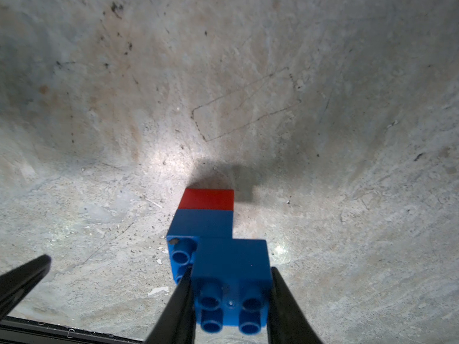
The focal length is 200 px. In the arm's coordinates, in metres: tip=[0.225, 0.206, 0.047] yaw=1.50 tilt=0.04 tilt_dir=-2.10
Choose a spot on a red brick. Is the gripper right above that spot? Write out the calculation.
Red brick: at (208, 199)
Going straight down, the gripper lands at: (228, 278)
Offset right in the picture ≈ -0.014 m
Offset up in the picture ≈ 0.018 m
Picture right, in the arm's axes = (cos(yaw), sin(yaw)) = (cos(1.50), sin(1.50)) = (0.071, 0.997)
Picture up, in the arm's axes = (-sin(yaw), cos(yaw)) = (-0.997, 0.071)
Move = offset right · picture right + offset up · picture up = -0.014 · (0.071, 0.997) + 0.018 · (-0.997, 0.071) = (-0.019, -0.013) m
Target = tip + move = (0.225, 0.206) + (-0.019, -0.013) = (0.206, 0.193) m
Length of the move = √((-0.019)² + (-0.013)²) = 0.023 m
Lined up (within 0.02 m)? 0.023 ≥ 0.02, so no
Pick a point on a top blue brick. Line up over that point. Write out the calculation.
Top blue brick: at (231, 263)
Going straight down, the gripper lands at: (228, 278)
Offset right in the picture ≈ 0.001 m
Offset up in the picture ≈ 0.015 m
Picture right, in the arm's axes = (cos(yaw), sin(yaw)) = (cos(1.50), sin(1.50)) = (0.071, 0.997)
Picture up, in the arm's axes = (-sin(yaw), cos(yaw)) = (-0.997, 0.071)
Move = offset right · picture right + offset up · picture up = 0.001 · (0.071, 0.997) + 0.015 · (-0.997, 0.071) = (-0.015, 0.002) m
Target = tip + move = (0.225, 0.206) + (-0.015, 0.002) = (0.210, 0.208) m
Length of the move = √((-0.015)² + 0.002²) = 0.015 m
Lined up before moving (within 0.02 m)? 0.015 < 0.02, so yes
